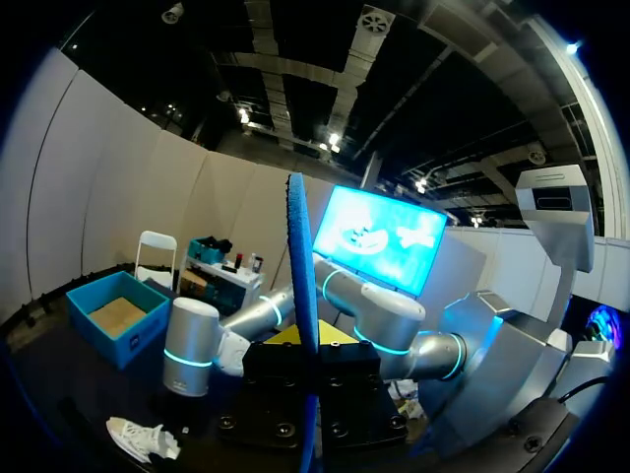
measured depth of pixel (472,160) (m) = 3.8
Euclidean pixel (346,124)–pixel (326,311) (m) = 4.6
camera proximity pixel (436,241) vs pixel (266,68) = pixel (436,241)
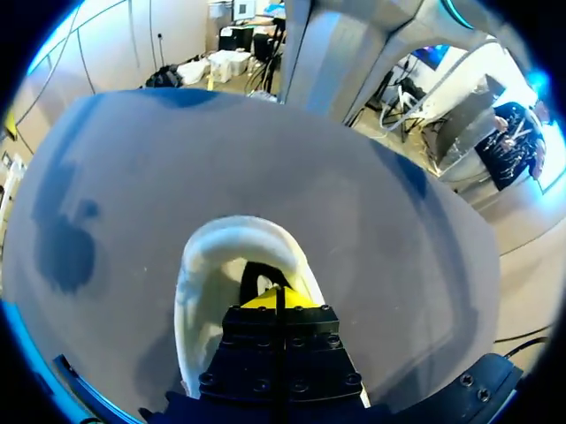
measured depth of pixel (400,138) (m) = 1.7
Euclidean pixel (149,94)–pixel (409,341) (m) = 0.6
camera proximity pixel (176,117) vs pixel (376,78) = pixel (176,117)
